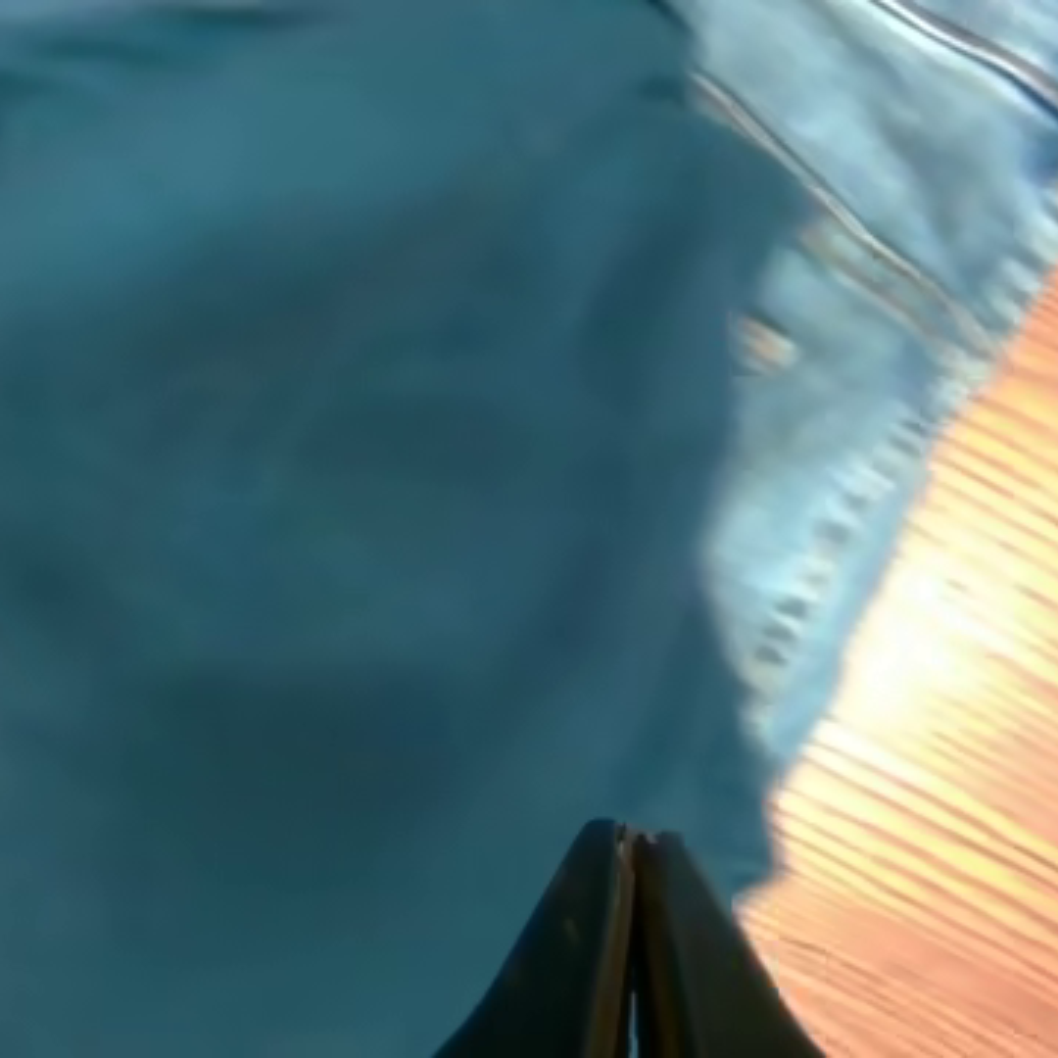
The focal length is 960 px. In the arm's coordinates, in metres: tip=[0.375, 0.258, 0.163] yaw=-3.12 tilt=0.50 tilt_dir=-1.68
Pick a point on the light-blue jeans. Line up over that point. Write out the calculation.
Light-blue jeans: pixel (933, 177)
Spot straight below the gripper: (593, 683)
Error right in the image ≈ 0.082 m
Error up in the image ≈ 0.127 m
Image right, in the arm's axes = (cos(yaw), sin(yaw)) = (cos(-3.12), sin(-3.12)) = (-1.000, -0.022)
Image up, in the arm's axes = (-sin(yaw), cos(yaw)) = (0.022, -1.000)
Move = error right * image right + error up * image up = 0.082 * (-1.000, -0.022) + 0.127 * (0.022, -1.000) = (-0.079, -0.129) m
New position = tip + move = (0.375, 0.258) + (-0.079, -0.129) = (0.296, 0.129) m
Distance to move = sqrt((-0.079)^2 + (-0.129)^2) = 0.151 m
Already lined up (within 0.02 m)? 0.151 >= 0.02, so no
